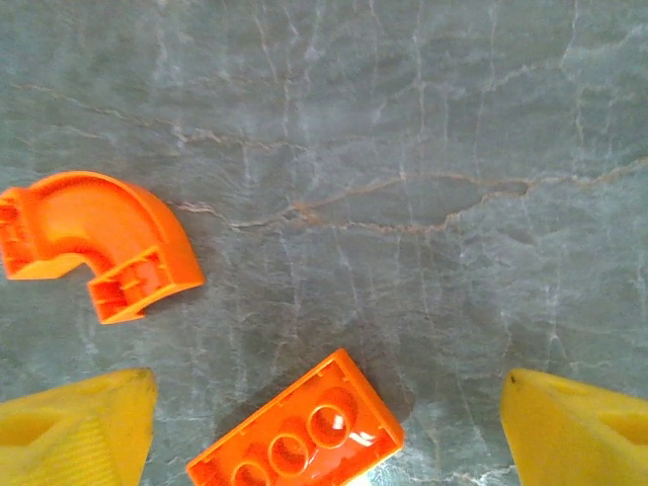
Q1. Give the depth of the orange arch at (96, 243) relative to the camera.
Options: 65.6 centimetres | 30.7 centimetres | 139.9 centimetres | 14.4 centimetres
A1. 14.4 centimetres

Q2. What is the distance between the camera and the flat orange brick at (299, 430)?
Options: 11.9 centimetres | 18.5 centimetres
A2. 11.9 centimetres

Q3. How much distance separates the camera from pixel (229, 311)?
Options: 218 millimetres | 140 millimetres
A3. 140 millimetres

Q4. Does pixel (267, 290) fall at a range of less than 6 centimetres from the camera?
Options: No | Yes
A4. No

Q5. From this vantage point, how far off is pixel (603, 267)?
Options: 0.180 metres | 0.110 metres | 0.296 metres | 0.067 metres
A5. 0.110 metres

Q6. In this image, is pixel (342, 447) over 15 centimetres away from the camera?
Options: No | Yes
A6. No

